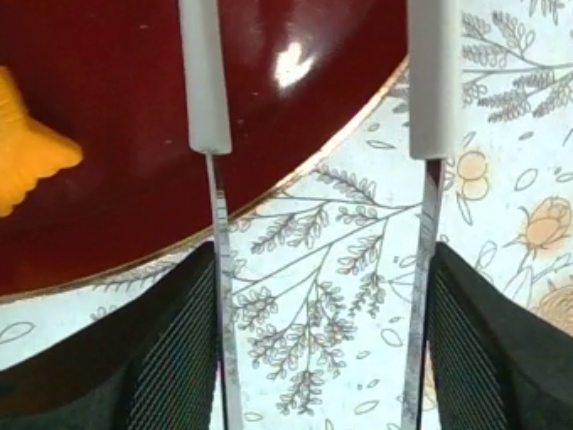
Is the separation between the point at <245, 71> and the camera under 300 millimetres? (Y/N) Y
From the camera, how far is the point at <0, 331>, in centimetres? Close to 22.3 centimetres.
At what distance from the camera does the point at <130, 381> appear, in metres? Approximately 0.080 metres.
